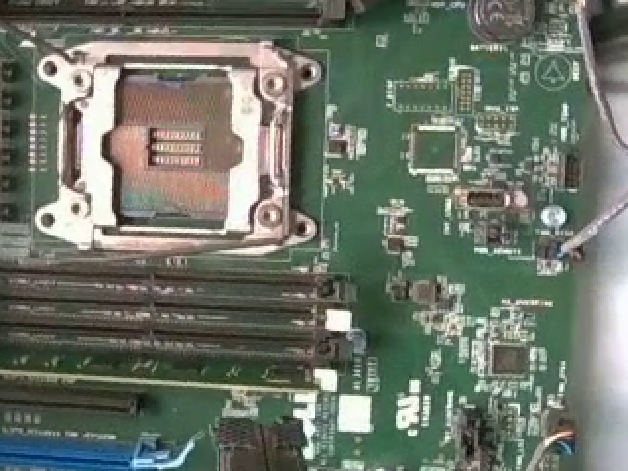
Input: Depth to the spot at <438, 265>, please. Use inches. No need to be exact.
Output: ~11 inches
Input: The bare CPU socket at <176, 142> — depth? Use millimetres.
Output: ~276 millimetres
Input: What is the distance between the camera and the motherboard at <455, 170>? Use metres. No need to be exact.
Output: ~0.28 metres
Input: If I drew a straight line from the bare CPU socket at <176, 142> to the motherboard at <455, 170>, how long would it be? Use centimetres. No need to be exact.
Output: ~10 centimetres
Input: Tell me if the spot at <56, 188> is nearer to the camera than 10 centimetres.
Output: No
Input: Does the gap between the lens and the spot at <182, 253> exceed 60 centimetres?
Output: No
